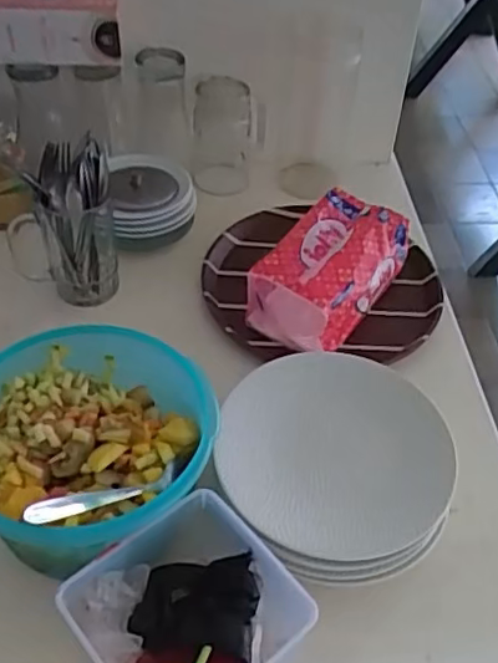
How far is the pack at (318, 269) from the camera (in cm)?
79.7
